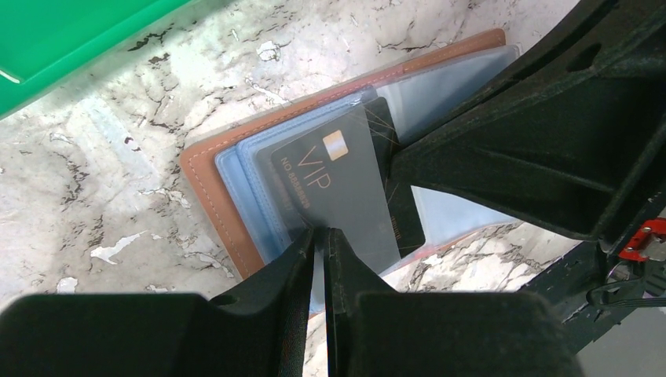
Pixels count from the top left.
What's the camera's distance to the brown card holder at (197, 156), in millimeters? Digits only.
129

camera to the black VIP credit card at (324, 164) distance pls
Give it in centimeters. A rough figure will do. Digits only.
14

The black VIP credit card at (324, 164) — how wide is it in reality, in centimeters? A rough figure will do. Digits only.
4

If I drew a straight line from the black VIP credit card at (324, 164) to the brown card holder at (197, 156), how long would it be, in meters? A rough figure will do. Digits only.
0.05

